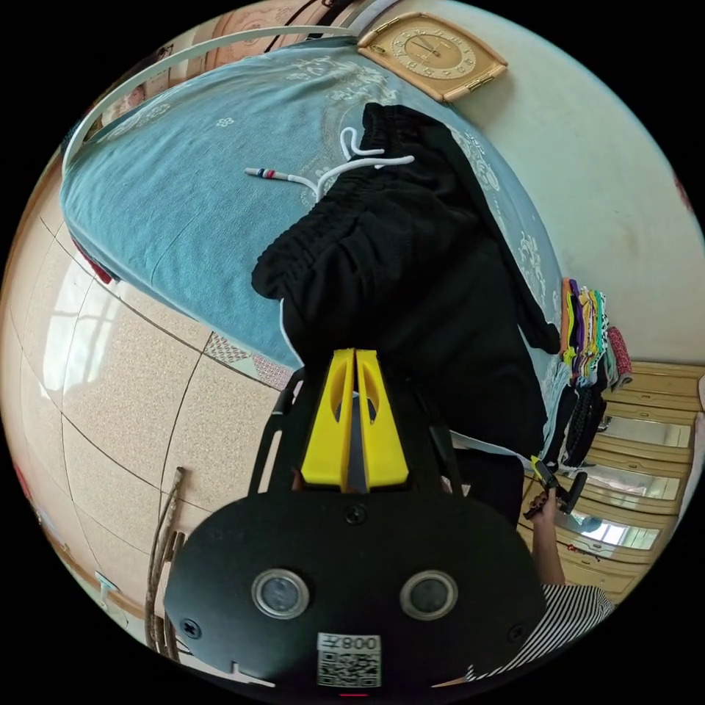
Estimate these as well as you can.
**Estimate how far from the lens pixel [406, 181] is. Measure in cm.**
Pixel [406, 181] sits about 19.6 centimetres away.

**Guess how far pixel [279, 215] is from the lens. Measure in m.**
I'd estimate 0.169 metres.

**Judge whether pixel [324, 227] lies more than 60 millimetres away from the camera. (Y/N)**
Y

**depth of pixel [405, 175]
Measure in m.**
0.195 metres from the camera.

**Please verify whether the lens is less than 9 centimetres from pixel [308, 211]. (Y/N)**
N

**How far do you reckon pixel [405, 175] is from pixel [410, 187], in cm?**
My estimate is 3.8 centimetres.

